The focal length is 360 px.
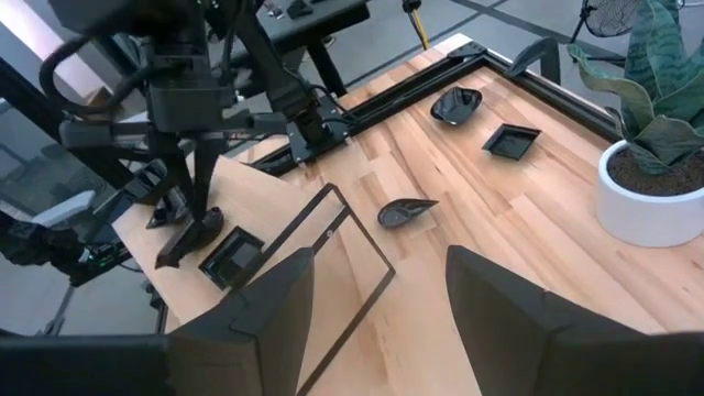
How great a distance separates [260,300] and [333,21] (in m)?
0.969

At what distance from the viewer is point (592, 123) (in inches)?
19.30

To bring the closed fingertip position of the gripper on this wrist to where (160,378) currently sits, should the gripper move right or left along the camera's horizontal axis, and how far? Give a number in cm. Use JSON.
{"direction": "left", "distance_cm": 3.0}

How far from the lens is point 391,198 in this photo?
1.866ft

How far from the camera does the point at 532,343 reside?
0.212 ft

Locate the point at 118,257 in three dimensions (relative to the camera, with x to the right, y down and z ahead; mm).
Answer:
(-510, 127, 781)

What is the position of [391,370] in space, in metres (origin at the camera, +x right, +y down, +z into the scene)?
(0.046, 0.186, 0.390)

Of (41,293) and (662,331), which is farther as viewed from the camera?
(41,293)

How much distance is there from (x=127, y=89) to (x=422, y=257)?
0.370 meters

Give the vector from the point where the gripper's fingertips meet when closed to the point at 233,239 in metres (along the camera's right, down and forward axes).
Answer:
(-0.142, 0.025, 0.295)

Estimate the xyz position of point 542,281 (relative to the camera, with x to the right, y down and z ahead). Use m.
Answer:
(0.212, 0.088, 0.388)

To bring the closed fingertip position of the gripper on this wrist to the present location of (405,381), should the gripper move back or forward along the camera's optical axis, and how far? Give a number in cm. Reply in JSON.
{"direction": "forward", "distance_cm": 26.8}

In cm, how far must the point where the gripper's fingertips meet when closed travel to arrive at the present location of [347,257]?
41.9

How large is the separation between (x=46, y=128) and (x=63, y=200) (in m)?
1.083

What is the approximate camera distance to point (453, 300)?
9.9 centimetres

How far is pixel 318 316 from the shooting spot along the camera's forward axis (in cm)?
47.6

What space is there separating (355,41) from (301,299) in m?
3.545

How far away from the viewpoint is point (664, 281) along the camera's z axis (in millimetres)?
340

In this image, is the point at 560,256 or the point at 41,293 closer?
the point at 560,256

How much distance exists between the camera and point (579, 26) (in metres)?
1.746

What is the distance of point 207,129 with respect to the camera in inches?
11.21

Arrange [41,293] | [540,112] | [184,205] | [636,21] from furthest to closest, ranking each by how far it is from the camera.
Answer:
[41,293]
[540,112]
[184,205]
[636,21]

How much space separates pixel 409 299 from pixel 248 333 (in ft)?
1.325

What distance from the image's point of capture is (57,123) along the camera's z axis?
0.575 m

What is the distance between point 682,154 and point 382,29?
3282 mm

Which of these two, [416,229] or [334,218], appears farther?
[416,229]

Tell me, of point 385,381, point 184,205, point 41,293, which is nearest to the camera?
point 385,381
